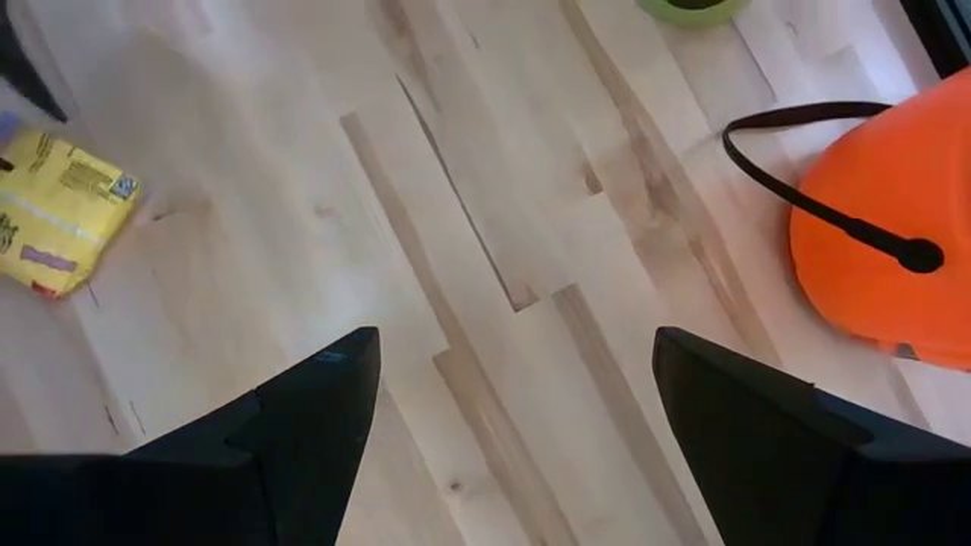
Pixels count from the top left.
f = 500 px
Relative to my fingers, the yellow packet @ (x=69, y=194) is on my left.
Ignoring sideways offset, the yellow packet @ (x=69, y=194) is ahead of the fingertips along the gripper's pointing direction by 17.2 cm.
